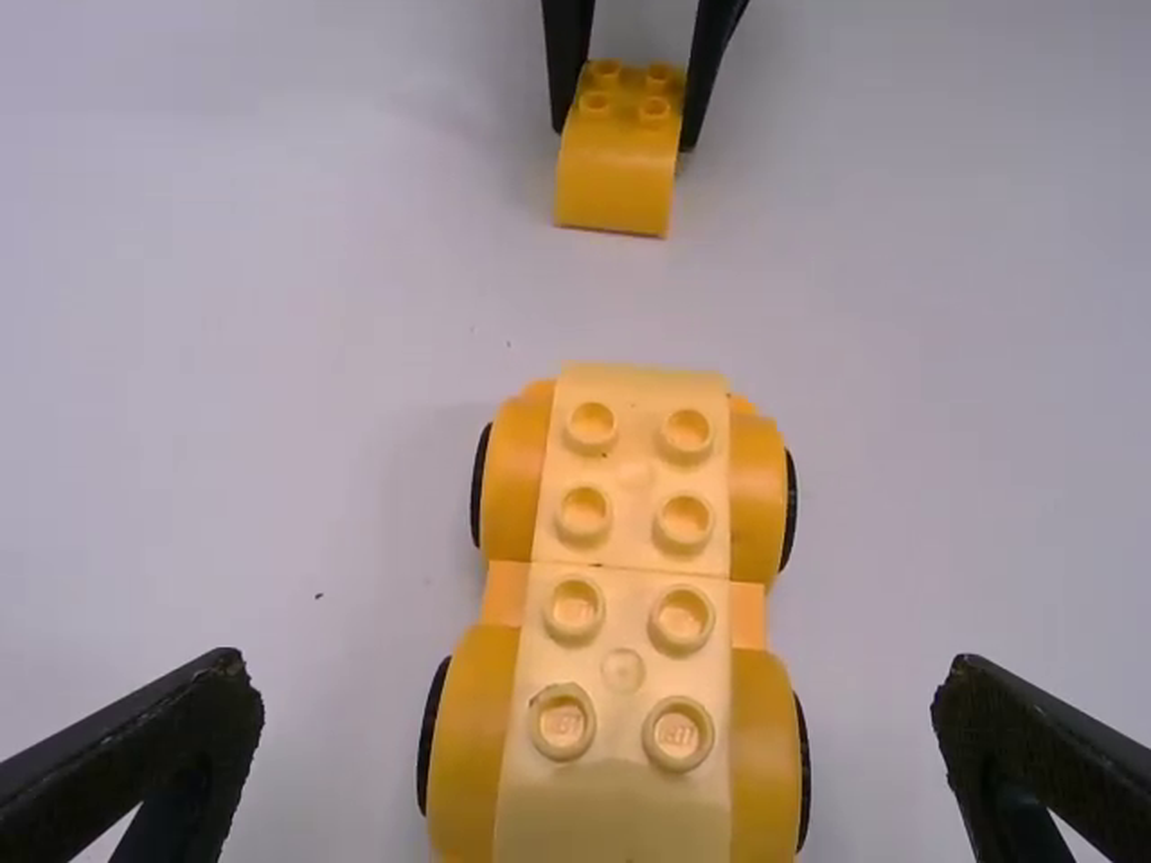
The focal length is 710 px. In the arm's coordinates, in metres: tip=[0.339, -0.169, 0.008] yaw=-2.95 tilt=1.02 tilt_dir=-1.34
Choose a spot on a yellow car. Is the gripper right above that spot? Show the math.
Yellow car: pixel (621, 622)
Going straight down, the gripper lands at: (596, 702)
Offset right in the picture ≈ 0.004 m
Offset up in the picture ≈ 0.011 m
Picture right, in the arm's axes = (cos(yaw), sin(yaw)) = (cos(-2.95), sin(-2.95)) = (-0.982, -0.190)
Picture up, in the arm's axes = (-sin(yaw), cos(yaw)) = (0.190, -0.982)
Move = offset right × picture right + offset up × picture up = 0.004 × (-0.982, -0.190) + 0.011 × (0.190, -0.982) = (-0.002, -0.012) m
Target = tip + move = (0.339, -0.169) + (-0.002, -0.012) = (0.337, -0.181) m
Distance to move = √((-0.002)² + (-0.012)²) = 0.012 m
Lined up (within 0.02 m)? 0.012 < 0.02, so yes
